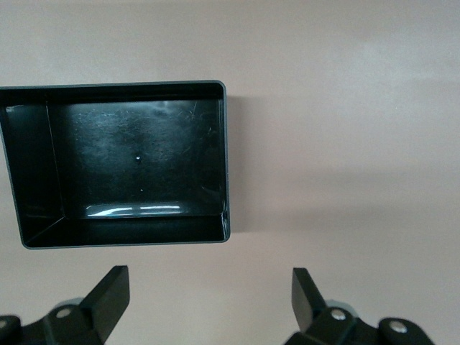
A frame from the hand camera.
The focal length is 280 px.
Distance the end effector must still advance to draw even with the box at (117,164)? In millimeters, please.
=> 353 millimeters in the pointing direction.
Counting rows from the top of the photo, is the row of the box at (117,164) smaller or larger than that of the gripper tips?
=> The row number is smaller for the box at (117,164).
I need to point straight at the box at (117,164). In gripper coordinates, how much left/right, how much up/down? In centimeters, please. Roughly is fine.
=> Move 20 centimeters to the left and 4 centimeters up.
